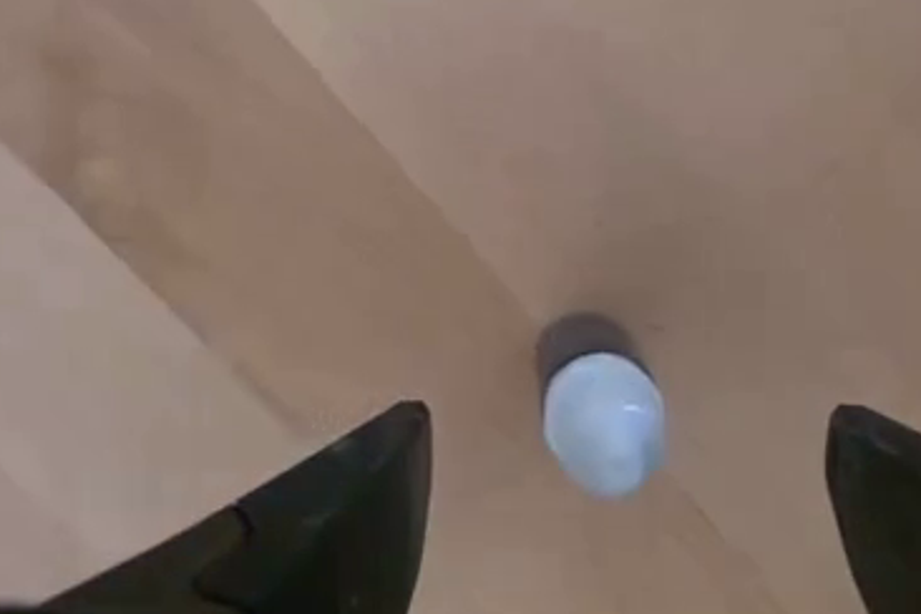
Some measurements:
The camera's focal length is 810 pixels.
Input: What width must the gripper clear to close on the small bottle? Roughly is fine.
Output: 18mm
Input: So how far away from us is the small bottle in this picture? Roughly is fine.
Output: 126mm
